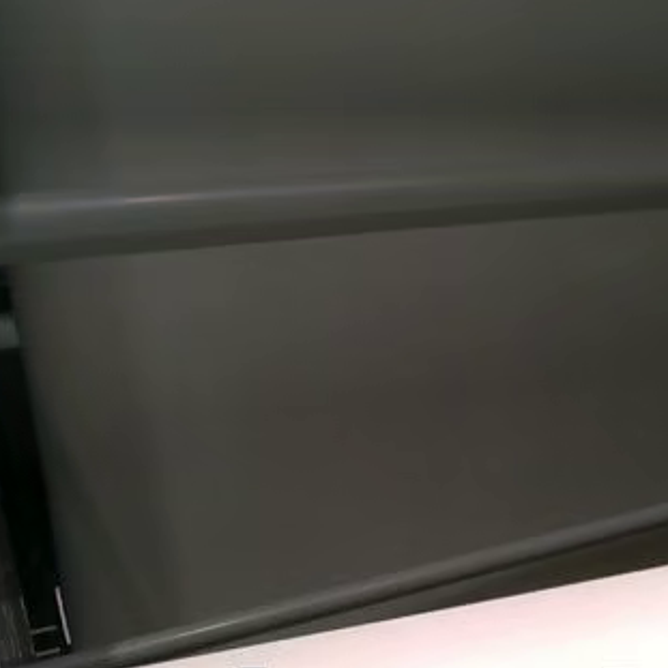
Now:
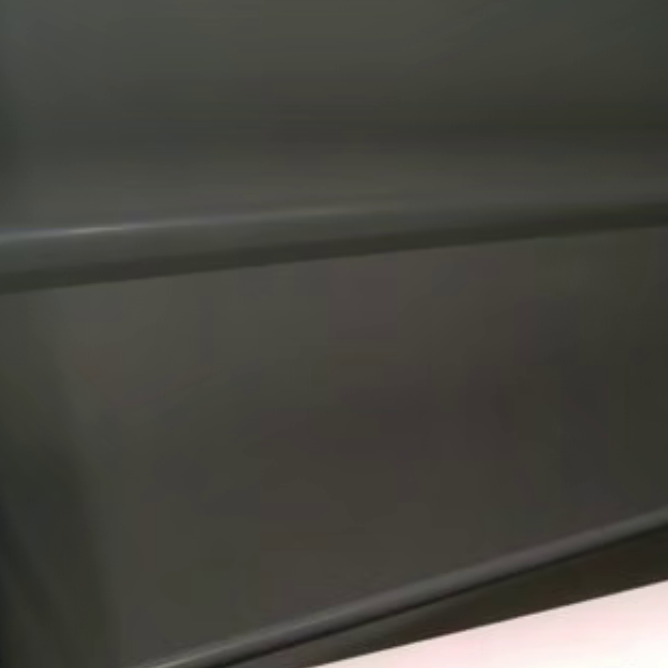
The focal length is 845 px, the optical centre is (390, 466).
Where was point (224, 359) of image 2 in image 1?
[291, 329]
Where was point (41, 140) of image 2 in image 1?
[123, 111]
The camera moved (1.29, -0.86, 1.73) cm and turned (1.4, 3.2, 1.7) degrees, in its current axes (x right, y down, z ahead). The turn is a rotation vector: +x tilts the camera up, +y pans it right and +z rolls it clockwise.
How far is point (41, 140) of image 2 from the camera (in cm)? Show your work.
Match in image 1: (123, 111)
Lens distortion: small
Without the rotation = (123, 111) rotated by (-1.4, -3.2, -1.7) degrees = (63, 137)
Parallax in x = 63 - 41 = 22 px
Pixels from centre = 63 - 390 = -327 px
Depth = (focal length * move right - pixels from centre * move ahead) / parallax = (845 * 1.29 - (-327) * 1.73) / 22 = (1090.05 - (-565.71)) / 22 = 1655.76 / 22 = 75.3 cm
